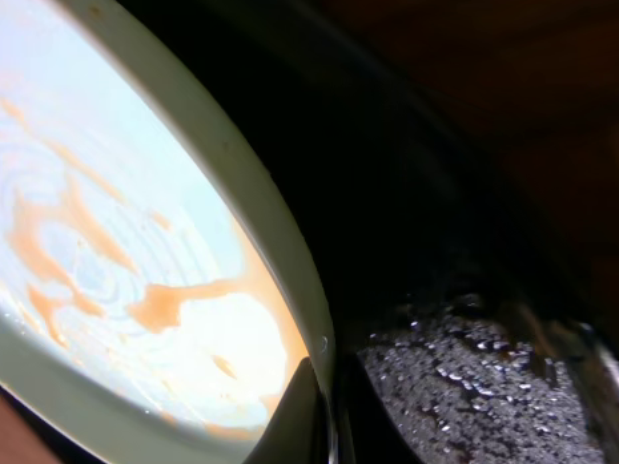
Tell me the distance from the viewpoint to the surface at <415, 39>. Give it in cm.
7 cm
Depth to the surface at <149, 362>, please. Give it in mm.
153 mm
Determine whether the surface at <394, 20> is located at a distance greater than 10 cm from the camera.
no
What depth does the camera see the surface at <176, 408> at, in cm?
16 cm
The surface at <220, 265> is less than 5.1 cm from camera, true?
no
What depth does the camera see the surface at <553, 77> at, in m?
0.06 m
